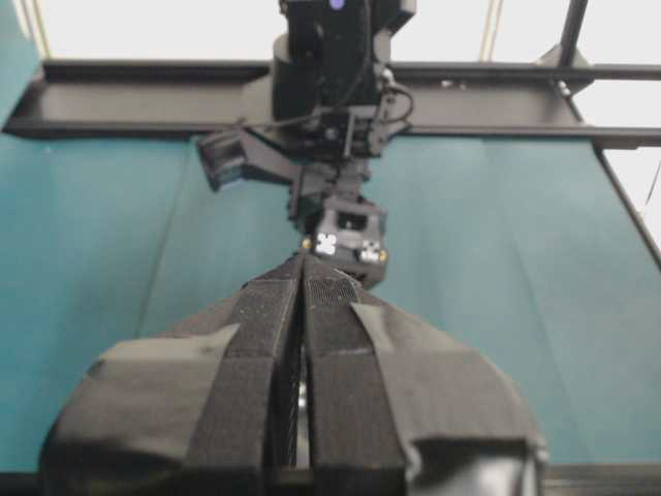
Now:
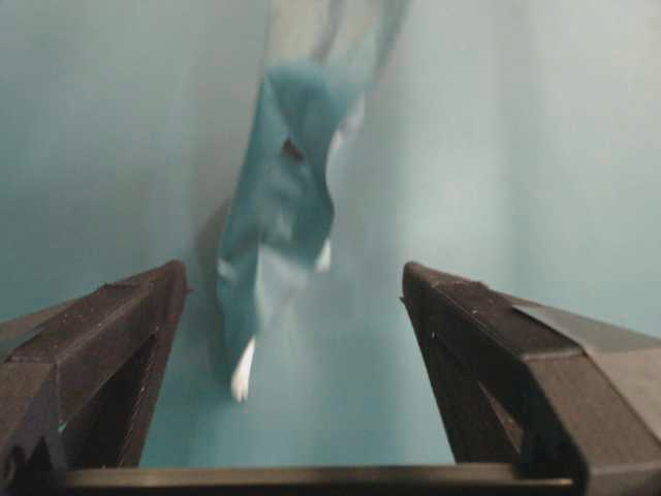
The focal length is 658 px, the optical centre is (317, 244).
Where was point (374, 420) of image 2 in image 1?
out of view
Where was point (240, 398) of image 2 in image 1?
out of view
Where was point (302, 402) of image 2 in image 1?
out of view
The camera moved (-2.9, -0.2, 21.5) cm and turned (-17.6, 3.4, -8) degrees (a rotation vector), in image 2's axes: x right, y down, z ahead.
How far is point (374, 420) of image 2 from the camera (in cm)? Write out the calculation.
Match in image 1: out of view, so can't triangulate
Depth by eye ≈ 20.2 cm
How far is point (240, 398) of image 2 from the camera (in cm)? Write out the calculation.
Match in image 1: out of view, so can't triangulate
Depth by eye ≈ 19.8 cm
